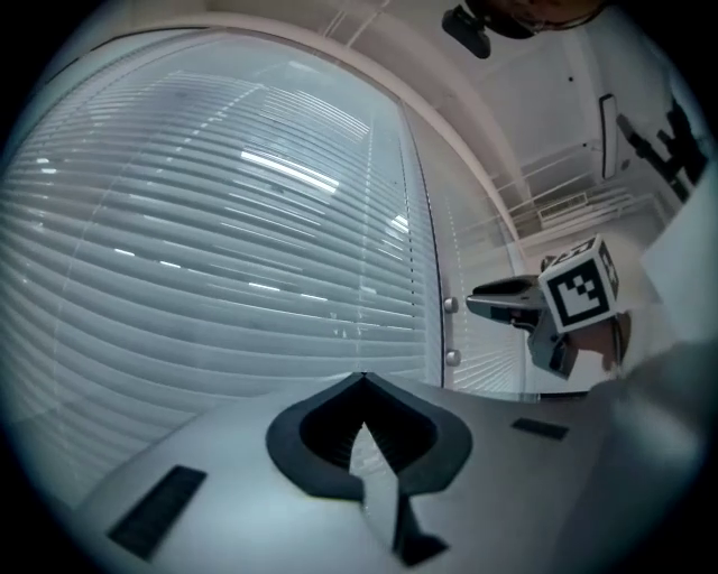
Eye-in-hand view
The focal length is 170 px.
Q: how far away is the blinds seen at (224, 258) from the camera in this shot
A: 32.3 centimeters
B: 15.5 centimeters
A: B
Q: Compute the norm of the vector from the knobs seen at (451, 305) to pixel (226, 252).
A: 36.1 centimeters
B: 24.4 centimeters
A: A
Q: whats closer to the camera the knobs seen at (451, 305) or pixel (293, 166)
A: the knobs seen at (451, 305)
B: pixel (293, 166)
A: B
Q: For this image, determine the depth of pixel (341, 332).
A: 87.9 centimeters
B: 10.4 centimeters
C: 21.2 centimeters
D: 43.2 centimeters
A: C
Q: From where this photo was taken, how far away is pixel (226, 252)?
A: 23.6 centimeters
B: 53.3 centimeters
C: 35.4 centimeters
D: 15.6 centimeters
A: D
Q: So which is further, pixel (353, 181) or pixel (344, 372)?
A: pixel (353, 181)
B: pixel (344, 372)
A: A
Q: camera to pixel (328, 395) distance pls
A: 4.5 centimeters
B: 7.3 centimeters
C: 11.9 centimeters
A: B
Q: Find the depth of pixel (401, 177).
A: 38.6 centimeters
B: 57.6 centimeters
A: A
